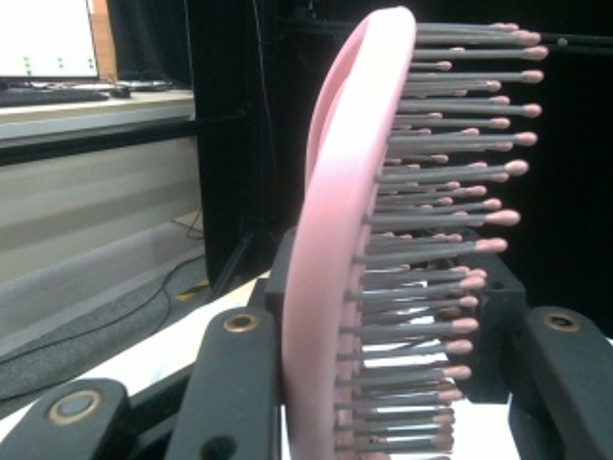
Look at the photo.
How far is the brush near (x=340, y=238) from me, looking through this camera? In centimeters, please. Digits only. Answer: 6.2
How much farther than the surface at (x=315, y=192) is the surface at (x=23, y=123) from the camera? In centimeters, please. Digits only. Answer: 110.7
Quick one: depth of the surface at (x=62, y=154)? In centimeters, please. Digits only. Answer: 96.6
